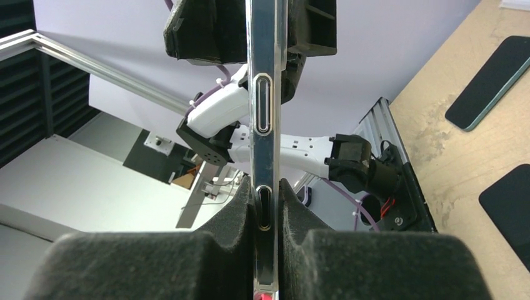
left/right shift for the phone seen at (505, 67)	right 0.344 metres
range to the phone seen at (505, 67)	0.391 metres
